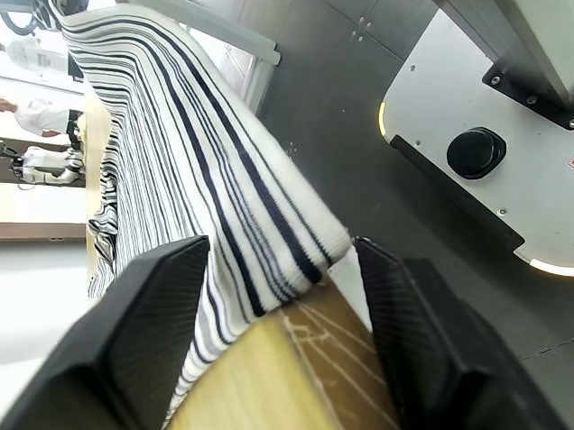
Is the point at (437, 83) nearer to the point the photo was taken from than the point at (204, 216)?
No
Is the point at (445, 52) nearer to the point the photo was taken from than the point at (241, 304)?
No
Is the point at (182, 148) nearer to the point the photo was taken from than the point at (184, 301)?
No
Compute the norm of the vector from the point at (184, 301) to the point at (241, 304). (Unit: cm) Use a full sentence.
distance from the point at (184, 301) to the point at (241, 304) is roughly 2.1 cm
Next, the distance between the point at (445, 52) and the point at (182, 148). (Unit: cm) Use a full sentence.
The 3D distance between the point at (445, 52) and the point at (182, 148) comes to 54.8 cm.
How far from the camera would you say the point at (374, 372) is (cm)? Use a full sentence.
By my estimate, the point at (374, 372) is 6.9 cm from the camera.
